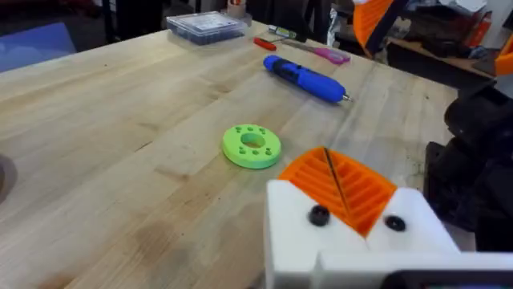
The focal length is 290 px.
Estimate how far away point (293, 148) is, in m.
0.47
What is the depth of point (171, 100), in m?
0.53
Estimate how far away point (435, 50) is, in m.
1.63
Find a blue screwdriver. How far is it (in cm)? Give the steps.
Location: (304, 77)
Endpoints: (301, 88), (310, 70)
Apparent size = sqrt((310 - 301)**2 + (88 - 70)**2) = 20 px
Actual size ~ 4.4 cm
Distance from the camera = focal length * actual size / apparent size = 290 * 4.4 / 20 = 63.8 cm
